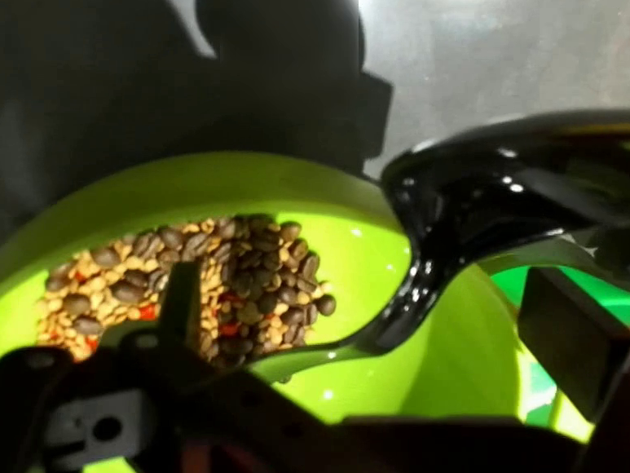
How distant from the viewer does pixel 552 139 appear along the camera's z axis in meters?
0.102

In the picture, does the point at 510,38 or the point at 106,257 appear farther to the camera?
the point at 510,38

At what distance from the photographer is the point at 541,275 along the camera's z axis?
6.23 inches

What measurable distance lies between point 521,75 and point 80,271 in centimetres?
17.9

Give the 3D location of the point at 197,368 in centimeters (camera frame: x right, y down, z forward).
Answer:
(-2.1, 2.3, 10.4)

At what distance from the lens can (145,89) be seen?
0.200m

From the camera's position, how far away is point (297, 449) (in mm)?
81

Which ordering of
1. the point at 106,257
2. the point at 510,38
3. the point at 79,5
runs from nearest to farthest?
1. the point at 79,5
2. the point at 106,257
3. the point at 510,38

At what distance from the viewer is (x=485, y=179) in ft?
0.375

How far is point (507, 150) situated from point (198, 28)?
0.412 feet

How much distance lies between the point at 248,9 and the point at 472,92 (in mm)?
91

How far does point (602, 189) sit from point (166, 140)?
0.487ft

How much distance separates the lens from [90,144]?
20.4 cm

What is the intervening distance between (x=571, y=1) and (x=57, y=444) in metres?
0.220

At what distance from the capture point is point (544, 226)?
119mm

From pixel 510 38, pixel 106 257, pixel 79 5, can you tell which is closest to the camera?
pixel 79 5

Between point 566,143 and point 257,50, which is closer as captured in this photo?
point 566,143

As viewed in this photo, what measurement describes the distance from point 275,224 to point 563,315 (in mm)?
104

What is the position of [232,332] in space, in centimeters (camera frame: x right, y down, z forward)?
(-3.3, 3.8, 23.7)

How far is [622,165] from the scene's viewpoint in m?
0.100

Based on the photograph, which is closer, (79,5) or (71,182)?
(79,5)

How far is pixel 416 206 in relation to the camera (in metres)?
0.128

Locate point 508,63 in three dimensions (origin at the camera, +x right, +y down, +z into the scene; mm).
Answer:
(71, -65, 230)
